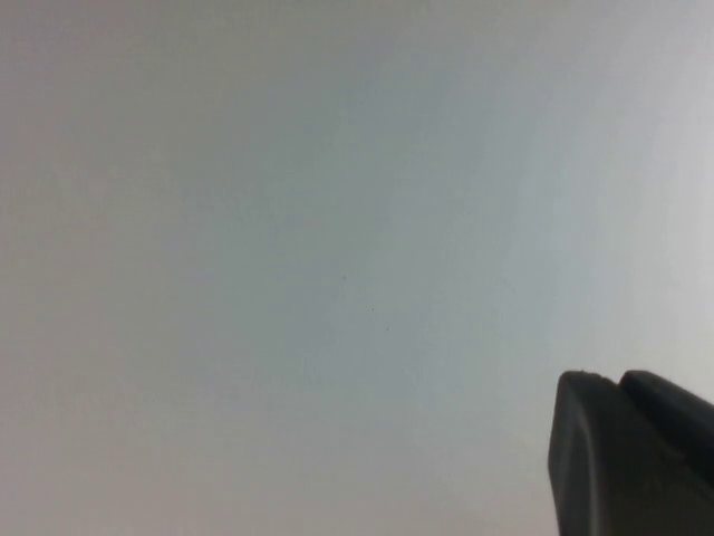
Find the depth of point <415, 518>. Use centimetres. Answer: About 50.2 cm.
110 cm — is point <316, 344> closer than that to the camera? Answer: Yep.
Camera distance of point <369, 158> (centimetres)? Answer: About 42.2 cm.
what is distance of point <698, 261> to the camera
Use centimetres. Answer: About 49.2 cm.
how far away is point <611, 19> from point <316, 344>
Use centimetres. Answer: About 27.9 cm.
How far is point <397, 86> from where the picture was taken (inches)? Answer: About 16.3 in.
